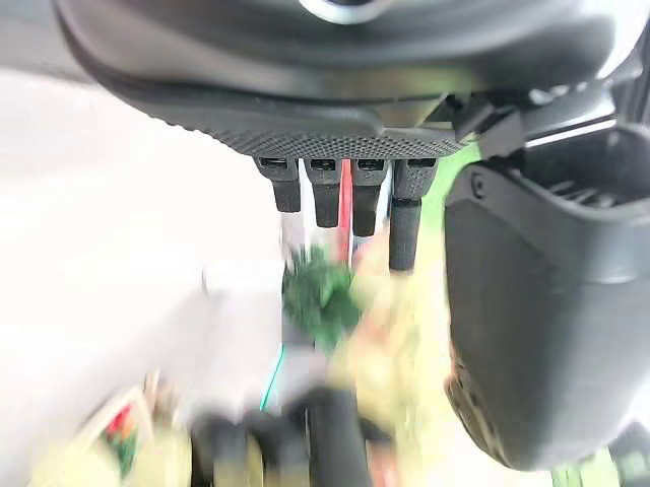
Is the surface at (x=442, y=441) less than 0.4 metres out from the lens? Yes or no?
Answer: Yes
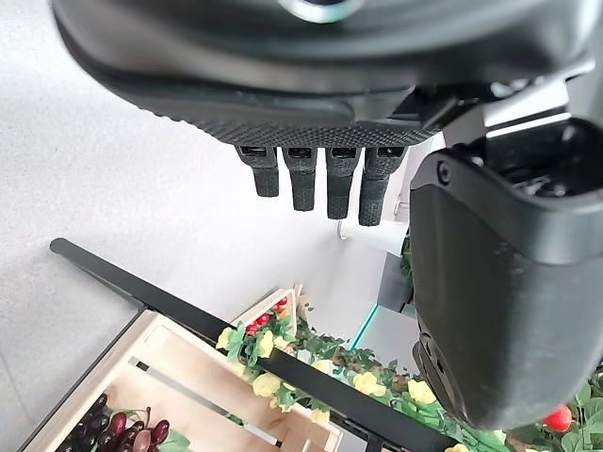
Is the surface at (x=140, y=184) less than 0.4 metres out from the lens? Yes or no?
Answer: No
